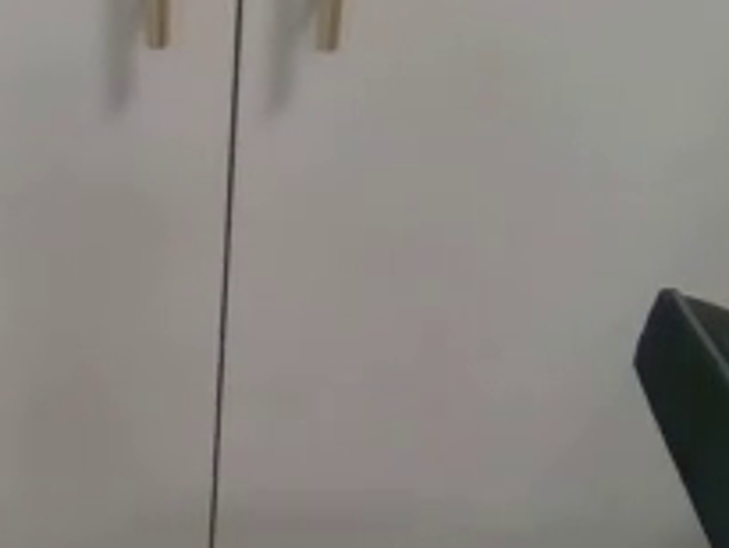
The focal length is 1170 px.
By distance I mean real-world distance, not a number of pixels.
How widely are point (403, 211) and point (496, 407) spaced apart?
16.1 centimetres

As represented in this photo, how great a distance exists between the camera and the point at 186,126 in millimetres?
571

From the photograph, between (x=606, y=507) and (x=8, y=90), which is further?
(x=606, y=507)

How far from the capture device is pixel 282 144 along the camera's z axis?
1.922ft

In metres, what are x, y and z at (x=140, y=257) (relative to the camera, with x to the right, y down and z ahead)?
(-0.121, -0.009, 0.616)

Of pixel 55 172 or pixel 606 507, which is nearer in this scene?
pixel 55 172

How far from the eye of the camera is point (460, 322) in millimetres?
675

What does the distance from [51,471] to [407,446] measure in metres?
0.222

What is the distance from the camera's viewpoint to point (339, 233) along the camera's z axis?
2.052 feet

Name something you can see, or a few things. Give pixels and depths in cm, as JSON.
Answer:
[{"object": "cabinet doors", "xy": [257, 129], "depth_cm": 57.8}]

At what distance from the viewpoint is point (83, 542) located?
75.4cm

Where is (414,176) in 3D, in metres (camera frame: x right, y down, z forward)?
(0.021, -0.048, 0.610)

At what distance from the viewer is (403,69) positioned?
57.1 cm

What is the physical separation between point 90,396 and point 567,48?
0.319m

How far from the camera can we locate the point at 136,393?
0.675 metres

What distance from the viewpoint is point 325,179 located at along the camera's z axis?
60.3 cm

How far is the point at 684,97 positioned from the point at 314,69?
17.8 centimetres
